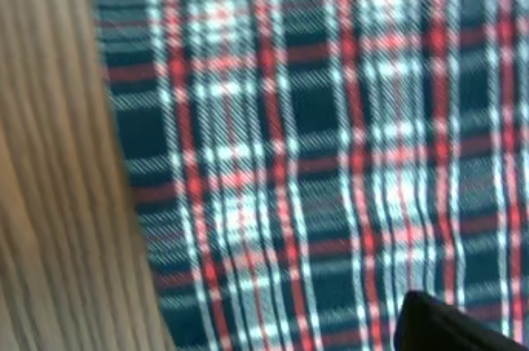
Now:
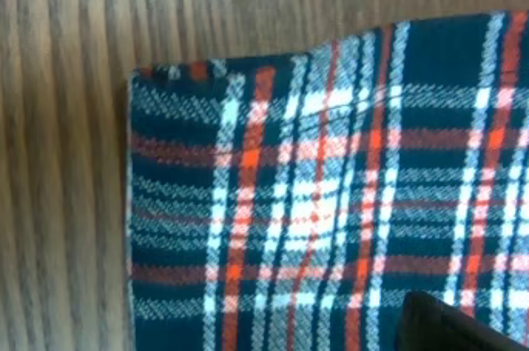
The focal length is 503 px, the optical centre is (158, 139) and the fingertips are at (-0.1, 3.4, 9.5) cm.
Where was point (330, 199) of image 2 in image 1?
[233, 2]
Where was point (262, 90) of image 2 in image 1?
out of view
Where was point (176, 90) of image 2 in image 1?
out of view
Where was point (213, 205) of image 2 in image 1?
[148, 8]
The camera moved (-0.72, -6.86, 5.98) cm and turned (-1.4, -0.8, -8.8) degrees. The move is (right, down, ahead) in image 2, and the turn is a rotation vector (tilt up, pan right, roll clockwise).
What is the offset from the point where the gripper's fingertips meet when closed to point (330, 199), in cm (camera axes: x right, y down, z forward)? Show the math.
In image 1: (233, 2)
Lens distortion: small
Corrected for the turn = (233, 2) rotated by (1.4, 0.8, 8.8) degrees = (262, 2)
Shift in y = 2 - 199 = -197 px
Pixels from centre = 2 - 139 = -137 px
Depth = (focal length * move down - pixels from centre * move ahead) / shift = (503 * (-6.86) - (-137) * 5.98) / (-197) = (-3450.58 - (-819.26)) / (-197) = -2631.32 / (-197) = 13.4 cm
Right of the camera = (x - centre x) * depth / focal length = (330 - 158) * 13.4 / 503 = 4.6 cm
Down from the camera = (y - centre y) * depth / focal length = (199 - 139) * 13.4 / 503 = 1.6 cm
From the fingertips = (right, down, depth) - fingertips = (4.6, 1.6, 13.4) - (-0.1, 3.4, 9.5) = (4.7, -1.8, 3.9) cm
Between the fingers? no
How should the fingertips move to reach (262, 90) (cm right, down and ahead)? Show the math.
In image 1: out of view, so can't triangulate
Estimated depth: about 12.7 cm
Right of the camera = (x - centre x) * depth / focal length = (262 - 158) * 12.7 / 503 = 2.6 cm
Down from the camera = (y - centre y) * depth / focal length = (90 - 139) * 12.7 / 503 = -1.2 cm
From the fingertips = (right, down, depth) - fingertips = (2.6, -1.2, 12.7) - (-0.1, 3.4, 9.5) = (2.7, -4.6, 3.2) cm
Between the fingers? no
